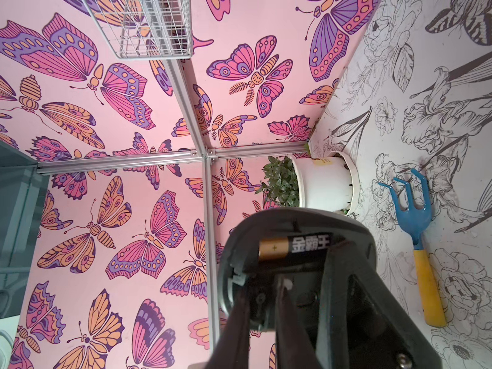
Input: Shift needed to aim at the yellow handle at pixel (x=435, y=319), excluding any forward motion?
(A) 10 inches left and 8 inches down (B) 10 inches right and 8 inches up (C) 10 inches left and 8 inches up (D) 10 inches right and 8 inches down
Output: (D) 10 inches right and 8 inches down
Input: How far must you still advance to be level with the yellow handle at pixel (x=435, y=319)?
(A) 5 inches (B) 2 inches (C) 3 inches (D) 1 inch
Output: (A) 5 inches
